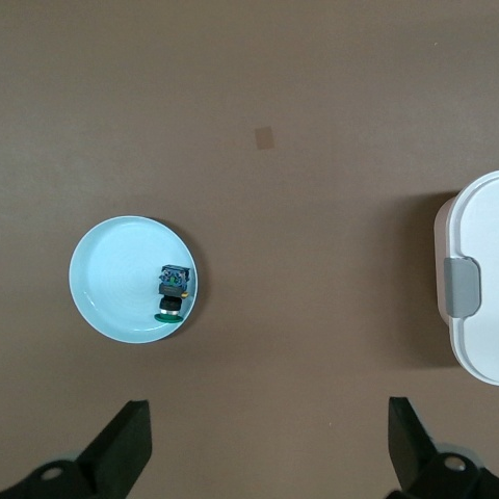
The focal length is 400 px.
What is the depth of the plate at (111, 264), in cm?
58.4
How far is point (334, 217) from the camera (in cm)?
57.5
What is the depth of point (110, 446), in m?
0.118
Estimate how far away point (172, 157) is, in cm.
57.0
